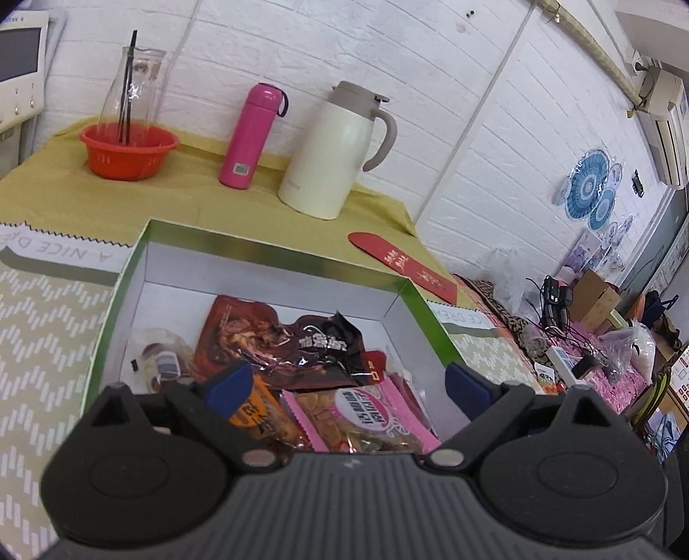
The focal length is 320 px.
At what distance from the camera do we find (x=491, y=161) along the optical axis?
0.786 meters

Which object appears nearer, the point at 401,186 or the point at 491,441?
the point at 491,441

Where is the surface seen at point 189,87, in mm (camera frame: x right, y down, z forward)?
(-312, -375, 458)

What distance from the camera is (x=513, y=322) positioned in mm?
850

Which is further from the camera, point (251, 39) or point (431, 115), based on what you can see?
point (431, 115)

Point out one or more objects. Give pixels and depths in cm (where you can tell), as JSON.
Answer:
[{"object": "pink flask", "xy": [252, 135], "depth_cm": 50.2}, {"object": "green box", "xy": [275, 250], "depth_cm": 28.8}, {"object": "red envelope", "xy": [402, 265]}, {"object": "dark brown packet", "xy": [280, 340], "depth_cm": 26.7}, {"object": "cream jug", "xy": [338, 150], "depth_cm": 53.5}, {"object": "red bowl", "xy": [129, 148], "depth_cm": 34.1}]

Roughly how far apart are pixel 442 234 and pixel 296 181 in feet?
1.593

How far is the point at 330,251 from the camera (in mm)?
503

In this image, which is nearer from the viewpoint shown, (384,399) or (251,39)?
(384,399)

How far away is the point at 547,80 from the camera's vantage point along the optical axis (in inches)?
25.94

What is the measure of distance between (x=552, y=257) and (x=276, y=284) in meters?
1.251

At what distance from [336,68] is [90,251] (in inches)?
21.43

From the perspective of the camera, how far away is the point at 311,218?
584mm

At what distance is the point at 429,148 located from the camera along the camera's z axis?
71.1cm

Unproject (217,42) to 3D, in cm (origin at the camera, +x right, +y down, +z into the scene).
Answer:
(-25.4, -45.0, 42.3)

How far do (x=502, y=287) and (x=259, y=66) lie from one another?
88.7 cm

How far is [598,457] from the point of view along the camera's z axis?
48 mm

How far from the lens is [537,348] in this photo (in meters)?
0.786
